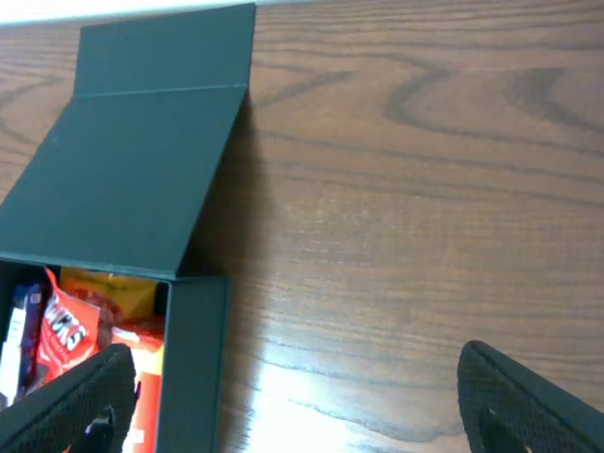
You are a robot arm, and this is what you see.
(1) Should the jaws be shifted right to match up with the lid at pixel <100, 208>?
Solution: No
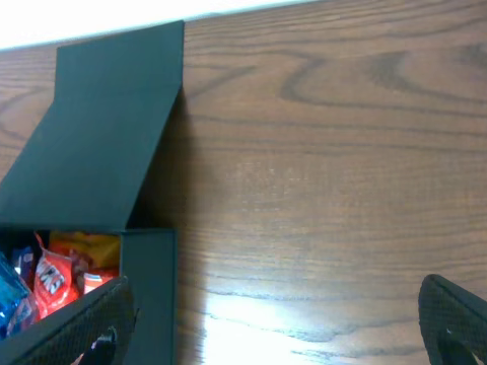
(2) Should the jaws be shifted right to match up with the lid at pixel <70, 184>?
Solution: No
